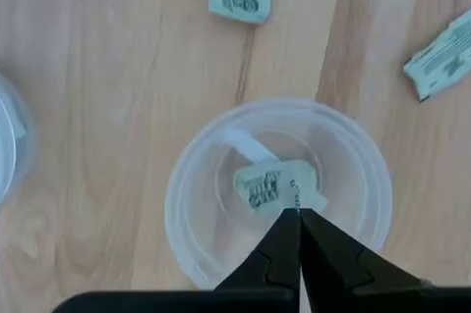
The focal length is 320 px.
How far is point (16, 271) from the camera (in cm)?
18.8
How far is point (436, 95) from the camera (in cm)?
19.3
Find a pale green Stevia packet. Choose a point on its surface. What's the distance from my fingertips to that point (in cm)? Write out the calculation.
Where the fingertips would meet: pixel (295, 219), depth ≈ 11.0 cm
Pale green Stevia packet: pixel (240, 1), depth ≈ 16.6 cm
Ahead = object depth − fingertip depth = 16.6 − 11.0 = 5.6 cm
Right of the fingertips ≈ -2.4 cm
Down from the fingertips ≈ -10.4 cm
Straight-line distance = √(ahead² + right² + down²) = √(5.6² + (-2.4)² + (-10.4)²) = 12.1 cm
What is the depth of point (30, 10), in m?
0.161
